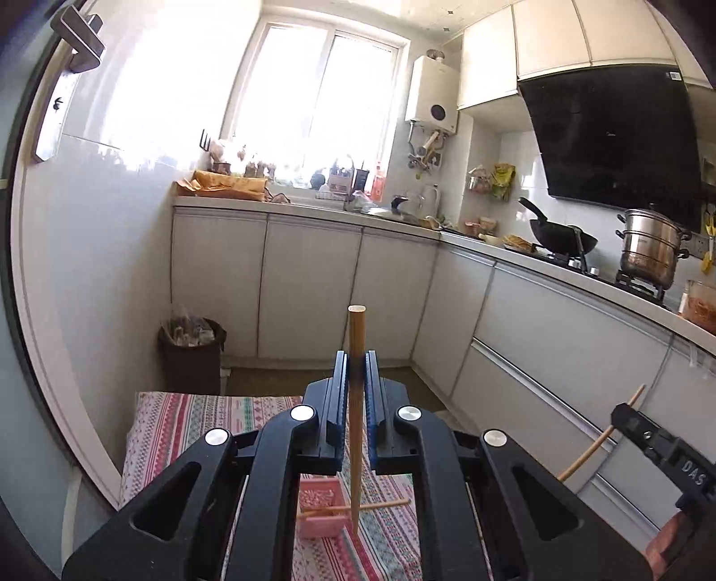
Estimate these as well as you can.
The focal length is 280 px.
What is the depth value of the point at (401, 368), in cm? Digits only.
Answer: 147.6
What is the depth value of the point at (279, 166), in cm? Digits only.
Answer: 150.7
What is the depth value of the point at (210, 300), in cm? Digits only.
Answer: 103.2
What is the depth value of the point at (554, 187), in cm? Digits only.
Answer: 107.6
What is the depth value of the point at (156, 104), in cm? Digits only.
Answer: 47.4
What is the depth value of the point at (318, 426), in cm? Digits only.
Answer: 7.9
